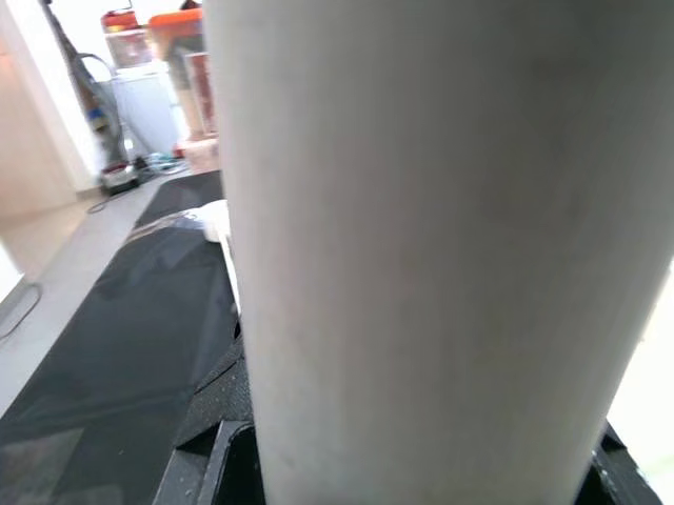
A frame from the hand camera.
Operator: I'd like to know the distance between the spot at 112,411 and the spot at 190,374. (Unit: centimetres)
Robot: They're about 5.4 cm apart.
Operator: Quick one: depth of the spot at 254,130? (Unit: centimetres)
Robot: Its depth is about 4.6 cm.
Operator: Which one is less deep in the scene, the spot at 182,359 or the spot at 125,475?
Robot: The spot at 125,475, I think.
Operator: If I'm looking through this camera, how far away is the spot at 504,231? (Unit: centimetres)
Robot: I'd say 4.3 cm.
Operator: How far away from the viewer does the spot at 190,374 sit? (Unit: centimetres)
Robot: Depth: 31.3 cm.
